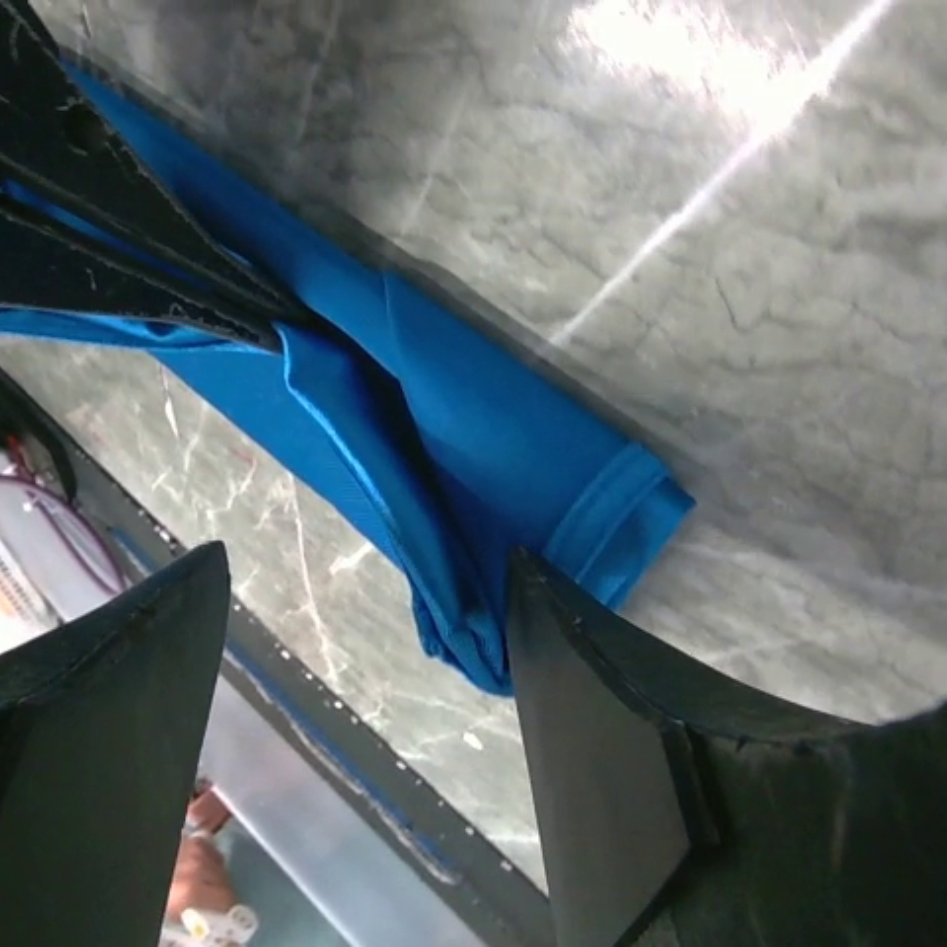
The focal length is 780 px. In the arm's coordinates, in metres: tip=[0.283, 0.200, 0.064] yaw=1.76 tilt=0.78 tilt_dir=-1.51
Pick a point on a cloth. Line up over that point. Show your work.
Cloth: pixel (435, 438)
Going straight down, the gripper lands at: (407, 530)
Gap right in the image ≈ -0.007 m, ignoring height (the point only appears right of the landing spot because of the viewpoint)
Gap up in the image ≈ 0.011 m
Image right, in the arm's axes = (cos(yaw), sin(yaw)) = (cos(1.76), sin(1.76)) = (-0.188, 0.982)
Image up, in the arm's axes = (-sin(yaw), cos(yaw)) = (-0.982, -0.188)
Move = gap right × image right + gap up × image up = -0.007 × (-0.188, 0.982) + 0.011 × (-0.982, -0.188) = (-0.009, -0.009) m
New position = tip + move = (0.283, 0.200) + (-0.009, -0.009) = (0.274, 0.191) m
Distance to move = √((-0.009)² + (-0.009)²) = 0.013 m
Lined up before the move (within 0.02 m)? 0.013 < 0.02, so yes
